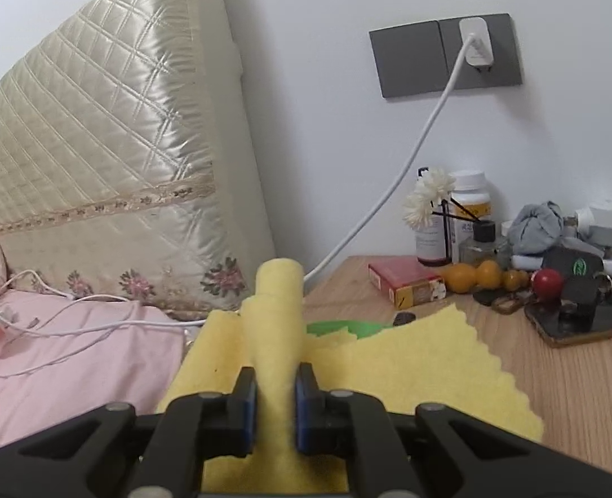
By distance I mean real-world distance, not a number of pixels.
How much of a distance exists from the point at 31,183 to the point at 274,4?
0.530 meters

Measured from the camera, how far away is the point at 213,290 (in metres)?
0.530

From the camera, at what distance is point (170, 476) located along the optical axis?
0.186 feet

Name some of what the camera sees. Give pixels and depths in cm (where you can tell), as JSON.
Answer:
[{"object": "cloth", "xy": [426, 371]}, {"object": "red box", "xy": [406, 281], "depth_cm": 39.8}, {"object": "quilted headboard", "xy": [105, 168], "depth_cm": 53.4}, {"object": "green lid", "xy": [328, 327]}, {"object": "white cable", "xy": [387, 195]}, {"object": "pink bedding", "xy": [60, 366], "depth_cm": 40.1}]

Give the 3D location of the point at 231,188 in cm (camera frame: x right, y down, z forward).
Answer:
(-9.2, -7.6, 51.4)

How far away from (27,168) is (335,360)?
0.739 meters

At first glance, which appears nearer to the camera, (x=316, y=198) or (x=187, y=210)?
(x=187, y=210)

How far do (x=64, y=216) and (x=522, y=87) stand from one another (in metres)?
0.688

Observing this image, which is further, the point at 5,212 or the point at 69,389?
the point at 5,212

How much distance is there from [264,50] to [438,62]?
23.3 centimetres

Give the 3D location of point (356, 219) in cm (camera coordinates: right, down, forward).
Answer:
(6.6, -4.0, 55.1)

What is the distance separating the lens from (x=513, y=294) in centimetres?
36.0

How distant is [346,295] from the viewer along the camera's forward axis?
1.456 feet

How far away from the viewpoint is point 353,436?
0.252ft

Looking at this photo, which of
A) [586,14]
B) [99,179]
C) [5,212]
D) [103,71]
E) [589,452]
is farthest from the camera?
[5,212]

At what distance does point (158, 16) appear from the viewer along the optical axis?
17.53 inches

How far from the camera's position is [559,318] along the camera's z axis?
30.2cm

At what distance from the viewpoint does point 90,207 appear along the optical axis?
571 millimetres
